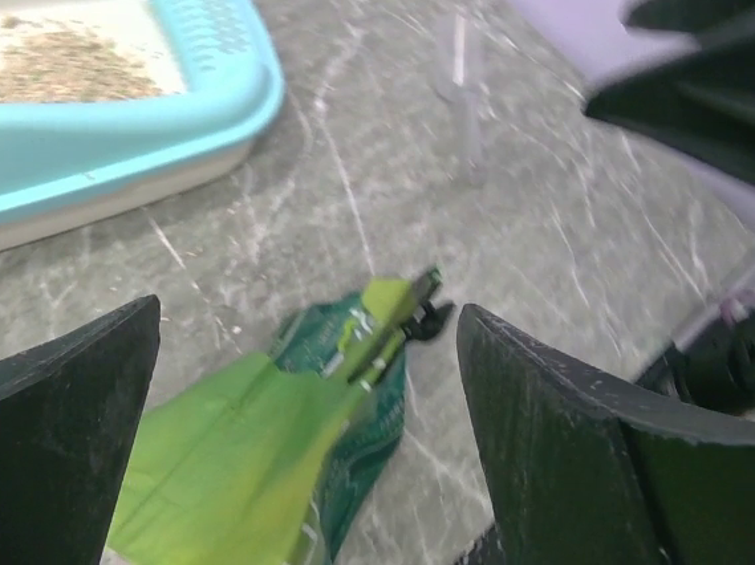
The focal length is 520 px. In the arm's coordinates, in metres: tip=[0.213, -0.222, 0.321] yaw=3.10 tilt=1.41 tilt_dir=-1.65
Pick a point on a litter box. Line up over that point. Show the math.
Litter box: pixel (1, 174)
Spot straight below the gripper: (266, 409)
Gap right in the image ≈ -0.193 m
Gap up in the image ≈ 0.164 m
Image right, in the arm's axes = (cos(yaw), sin(yaw)) = (cos(3.10), sin(3.10)) = (-0.999, 0.042)
Image up, in the arm's axes = (-sin(yaw), cos(yaw)) = (-0.042, -0.999)
Move = gap right × image right + gap up × image up = -0.193 × (-0.999, 0.042) + 0.164 × (-0.042, -0.999) = (0.186, -0.172) m
Goal = tip + move = (0.213, -0.222) + (0.186, -0.172) = (0.399, -0.394) m
Length of the move = √(0.186² + (-0.172)²) = 0.253 m
Lined up before moving (within 0.02 m)? 0.253 ≥ 0.02, so no
